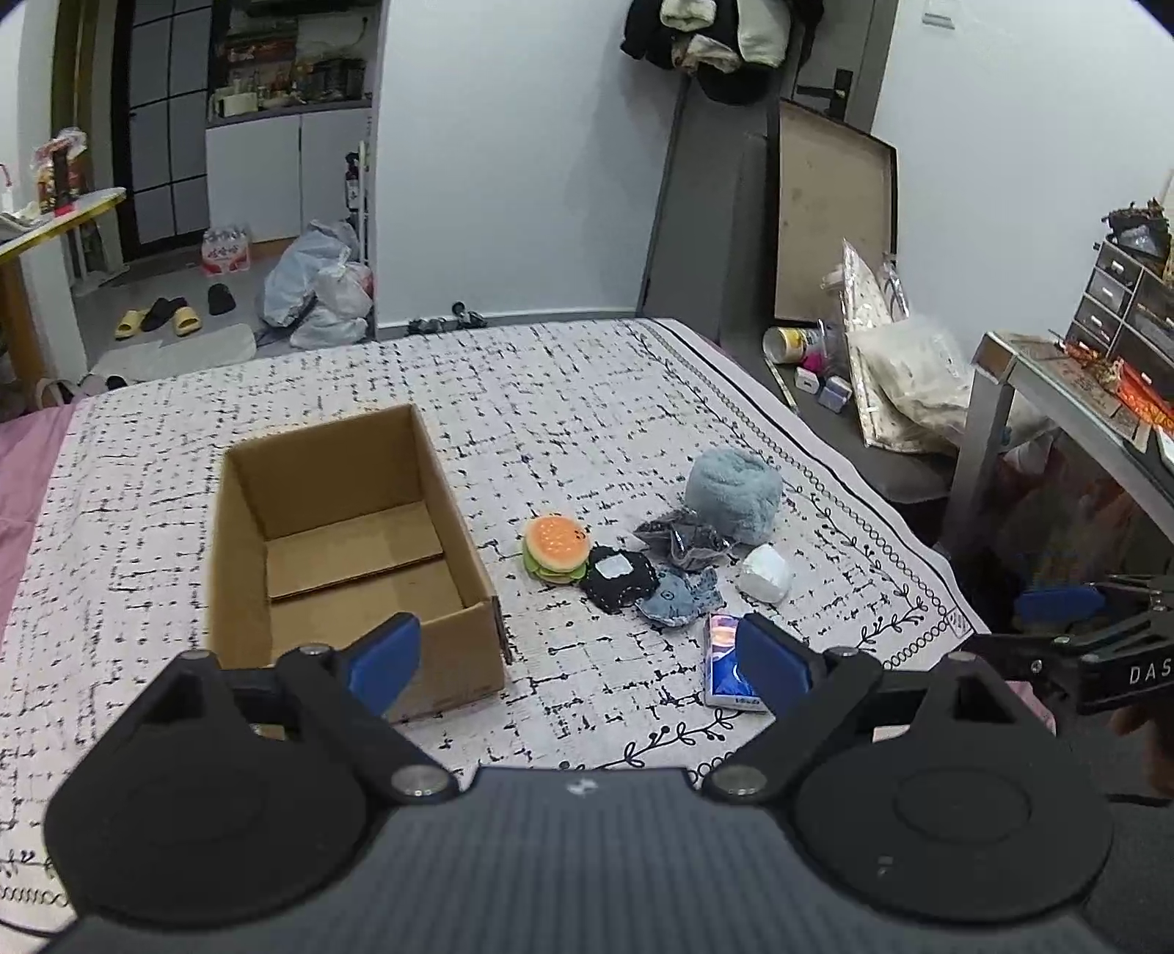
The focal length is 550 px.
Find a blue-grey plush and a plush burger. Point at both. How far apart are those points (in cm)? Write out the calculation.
Blue-grey plush: at (678, 599), depth ≈ 39.3 cm
Plush burger: at (555, 549), depth ≈ 39.7 cm
Offset in the image plane ≈ 9.8 cm
Depth offset = 39.7 - 39.3 = 0.4 cm
Straight-line distance = sqrt(offset in the image plane^2 + depth offset^2) = sqrt(9.8^2 + 0.4^2) = 9.8 cm
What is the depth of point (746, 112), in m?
1.147
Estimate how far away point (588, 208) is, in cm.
154.5
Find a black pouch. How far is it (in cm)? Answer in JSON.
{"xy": [619, 578], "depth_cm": 40.3}
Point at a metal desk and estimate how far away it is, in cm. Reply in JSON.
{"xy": [1041, 382], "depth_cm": 36.2}
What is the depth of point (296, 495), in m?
0.378
